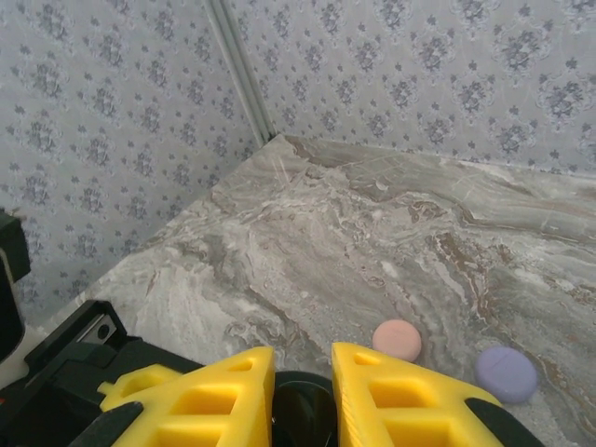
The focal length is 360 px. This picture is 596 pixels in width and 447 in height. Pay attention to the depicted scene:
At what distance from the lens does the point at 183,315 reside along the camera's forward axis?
0.510m

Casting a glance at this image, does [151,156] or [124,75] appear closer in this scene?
[124,75]

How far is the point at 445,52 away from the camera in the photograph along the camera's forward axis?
0.525 metres

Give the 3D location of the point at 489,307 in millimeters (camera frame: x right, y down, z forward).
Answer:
(205, 91, 390)

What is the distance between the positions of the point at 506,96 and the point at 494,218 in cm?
17.9

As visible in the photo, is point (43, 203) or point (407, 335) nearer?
point (407, 335)

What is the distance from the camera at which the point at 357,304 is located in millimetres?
441

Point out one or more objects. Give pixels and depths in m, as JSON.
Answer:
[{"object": "lavender round case", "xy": [505, 375], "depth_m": 0.318}, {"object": "pink round case", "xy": [398, 340], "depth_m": 0.372}, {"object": "small black earbud", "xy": [303, 413], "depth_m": 0.086}]

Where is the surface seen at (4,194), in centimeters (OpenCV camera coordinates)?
(-45.6, -4.6, 55.6)

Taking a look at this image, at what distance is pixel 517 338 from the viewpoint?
358mm

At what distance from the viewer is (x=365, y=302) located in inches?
17.36

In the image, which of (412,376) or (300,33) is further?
(300,33)

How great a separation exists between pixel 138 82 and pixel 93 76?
7.7cm

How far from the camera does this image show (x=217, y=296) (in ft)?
1.699

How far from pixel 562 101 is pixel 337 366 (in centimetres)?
54.8

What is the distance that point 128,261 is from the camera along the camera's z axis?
646 mm

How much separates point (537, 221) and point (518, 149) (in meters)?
0.145

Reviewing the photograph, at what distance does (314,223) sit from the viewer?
1.903ft
